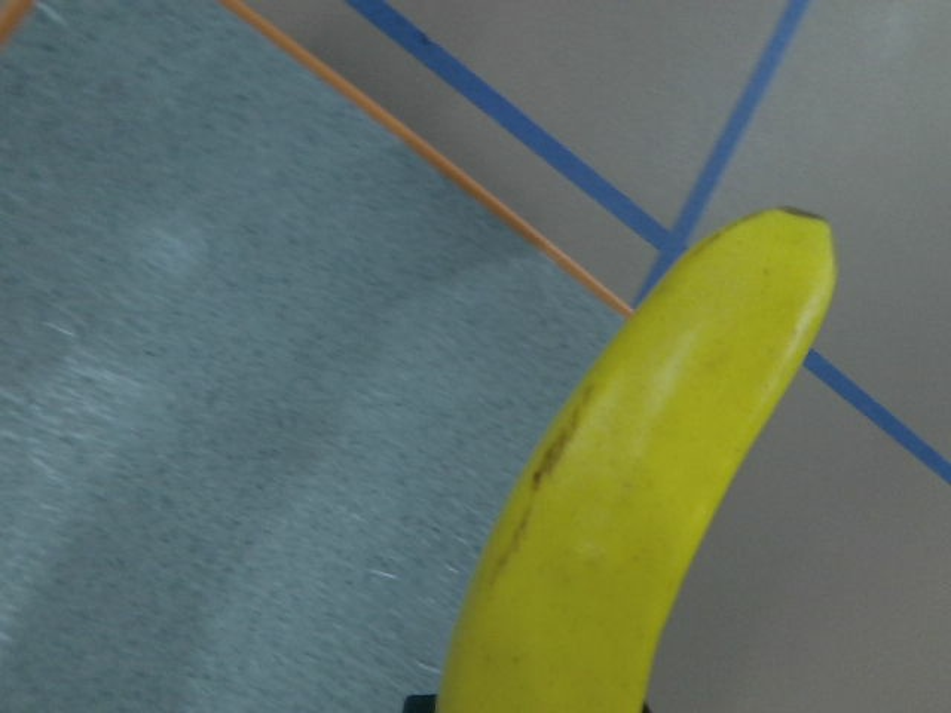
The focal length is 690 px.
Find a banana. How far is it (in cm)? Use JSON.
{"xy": [615, 498], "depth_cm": 10.4}
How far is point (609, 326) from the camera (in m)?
0.226
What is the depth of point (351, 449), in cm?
21.1
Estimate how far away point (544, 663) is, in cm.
10.3
